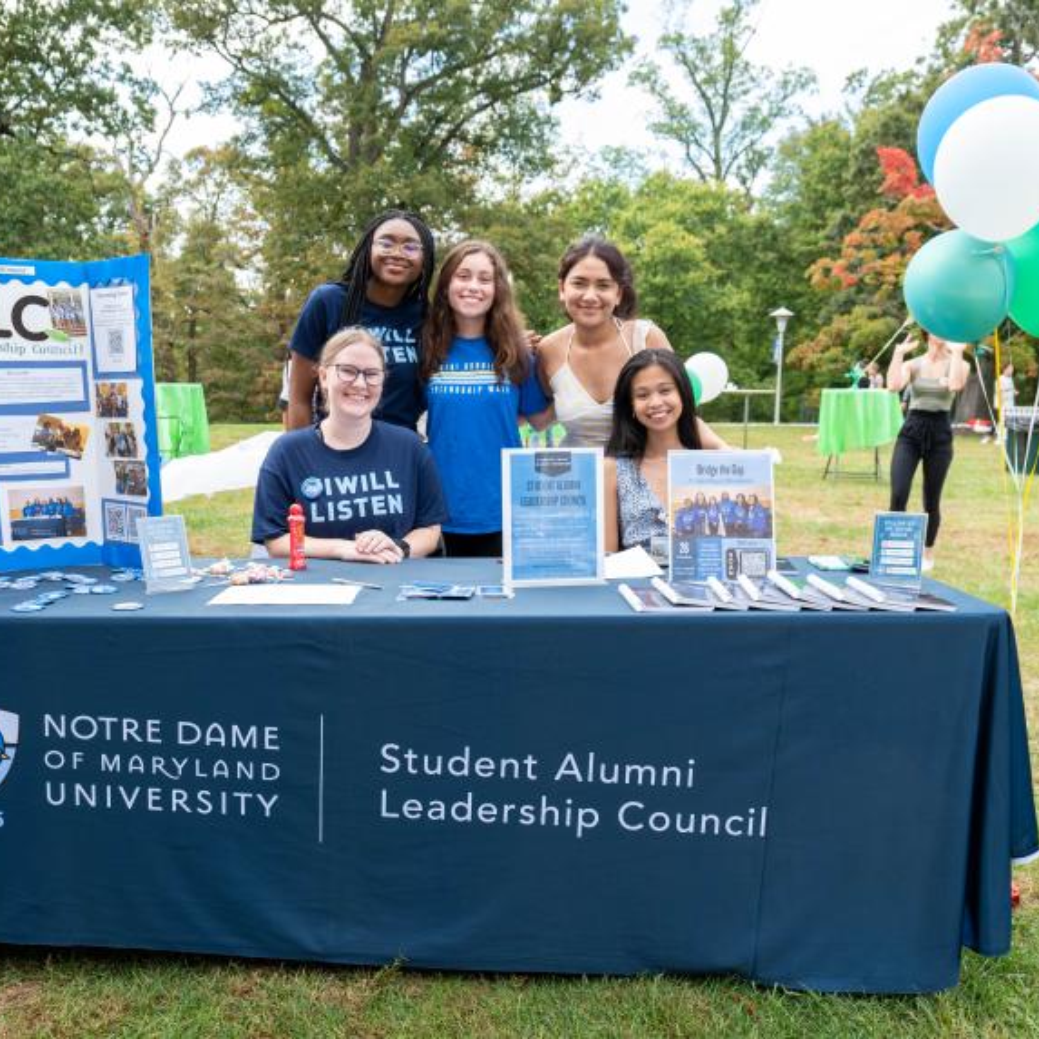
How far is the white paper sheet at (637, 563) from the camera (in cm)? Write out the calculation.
Edges: (603, 576), (664, 569)
Actual span ~ 15.3 cm
Span in the image = sqrt((664 - 603)**2 + (576 - 569)**2) = 61 px
Focal length ~ 900 px
Depth = focal length * actual span / span in the image = 900 * 15.3 / 61 = 225.7 cm
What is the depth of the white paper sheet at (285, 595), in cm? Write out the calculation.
Edges: (216, 594), (357, 594)
Actual span ~ 31.7 cm
Span in the image = 357 - 216 = 141 px
Depth = focal length * actual span / span in the image = 900 * 31.7 / 141 = 202.3 cm
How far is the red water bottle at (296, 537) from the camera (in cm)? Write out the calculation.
Edges: (295, 502), (297, 571)
Actual span ~ 17.5 cm
Span in the image = sqrt((297 - 295)**2 + (571 - 502)**2) = 69 px
Depth = focal length * actual span / span in the image = 900 * 17.5 / 69 = 228.3 cm
